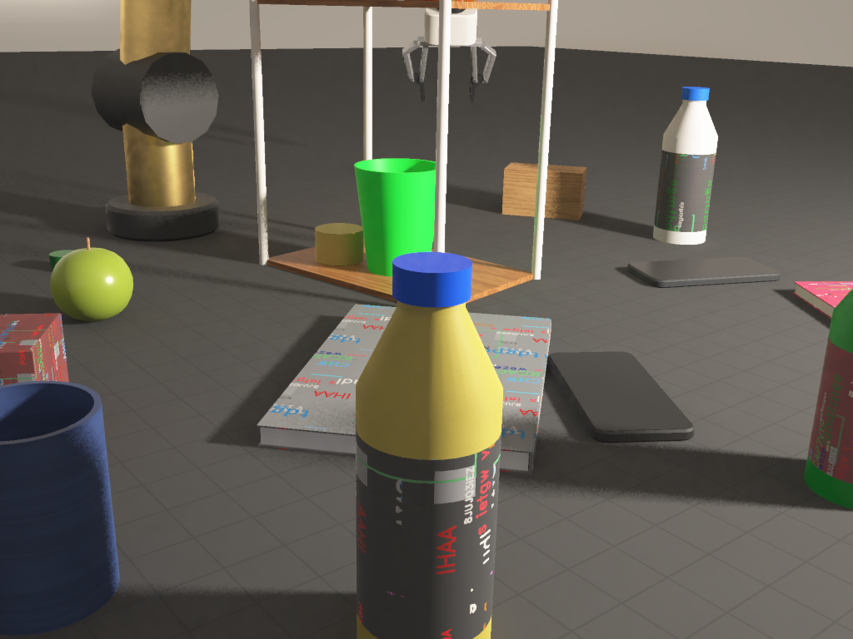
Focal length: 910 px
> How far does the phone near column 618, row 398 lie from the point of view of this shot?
62.1 cm
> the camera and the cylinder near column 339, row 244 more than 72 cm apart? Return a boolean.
true
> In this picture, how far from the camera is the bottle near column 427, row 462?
33.6 cm
